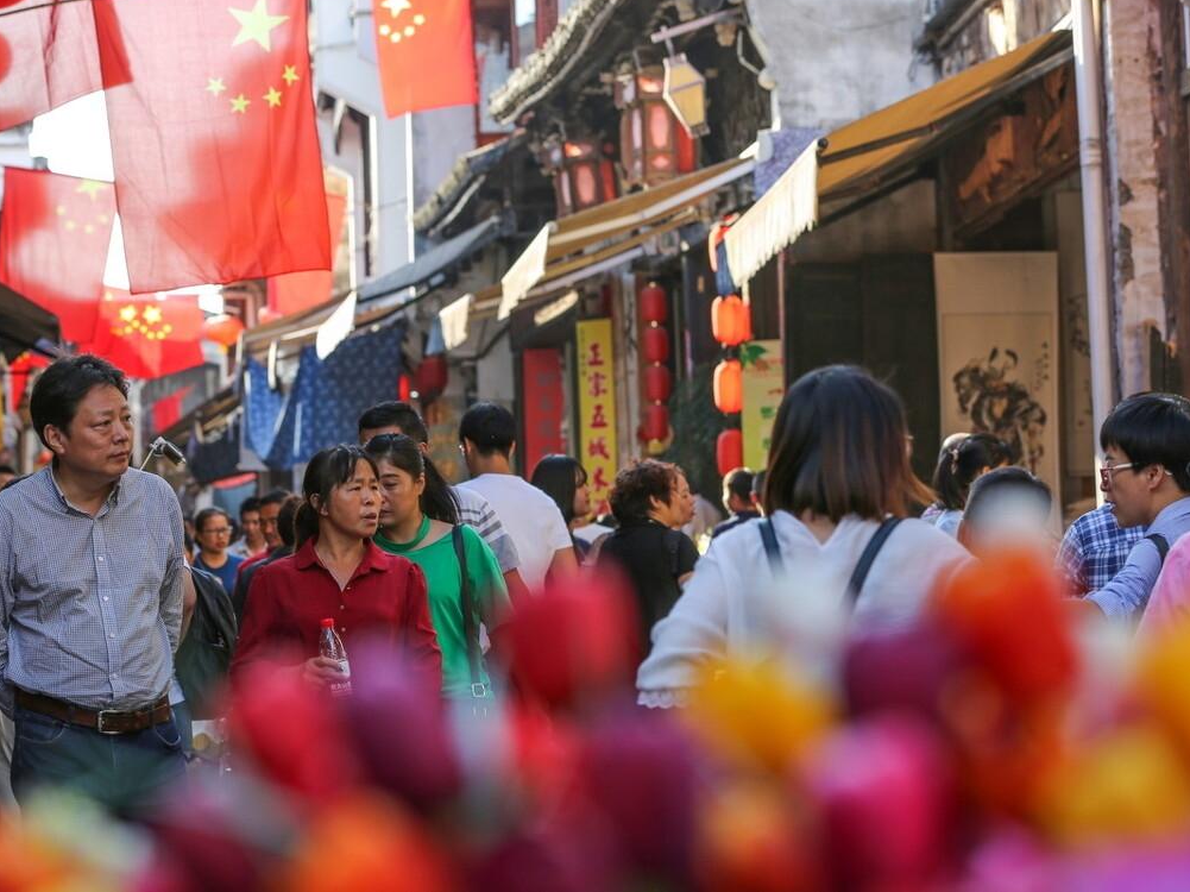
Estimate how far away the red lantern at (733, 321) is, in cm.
1593.0
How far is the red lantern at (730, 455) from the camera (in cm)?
1637.5
